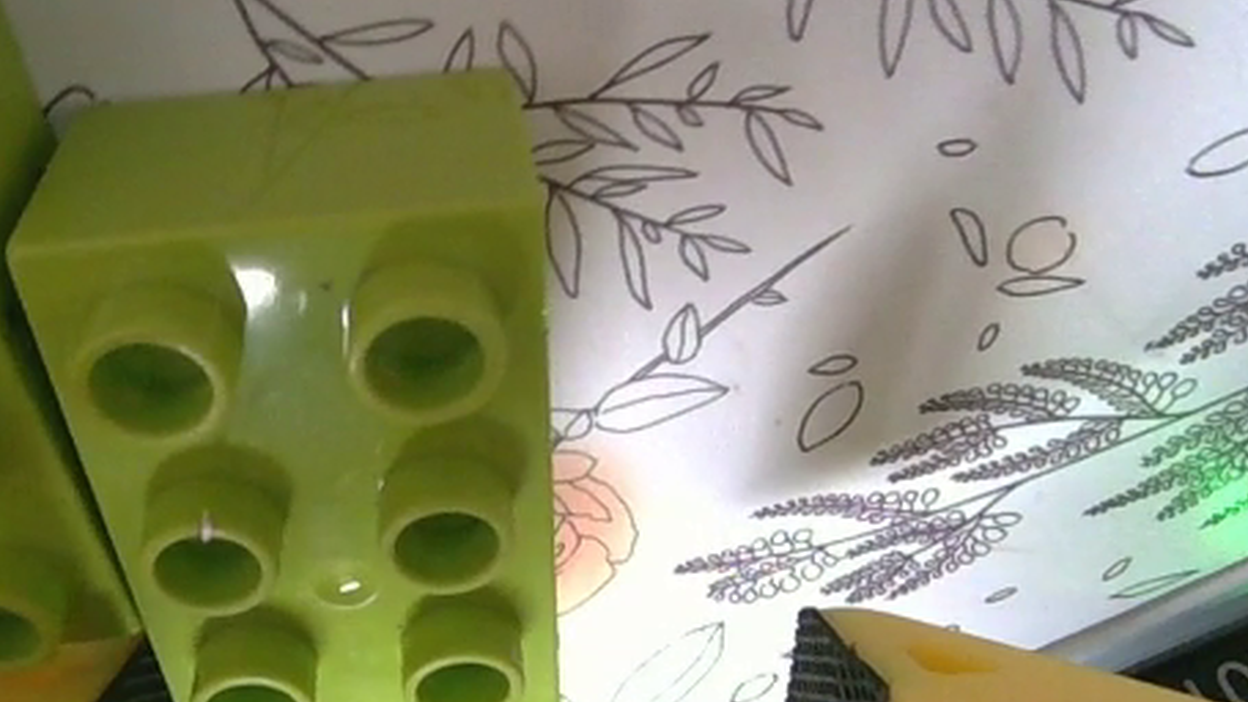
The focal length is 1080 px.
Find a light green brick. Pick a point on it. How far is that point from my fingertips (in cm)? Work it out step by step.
Where the fingertips would meet: at (487, 662), depth ≈ 9.3 cm
Light green brick: at (316, 448), depth ≈ 7.1 cm
Forward = object depth − fingertip depth = 7.1 − 9.3 = -2.2 cm
Right of the fingertips ≈ -1.2 cm
Down from the fingertips ≈ -2.3 cm
Total distance = √(forward² + right² + down²) = √((-2.2)² + (-1.2)² + (-2.3)²) = 3.4 cm
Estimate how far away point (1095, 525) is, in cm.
11.1
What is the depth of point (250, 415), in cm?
6.9
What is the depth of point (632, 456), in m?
0.100
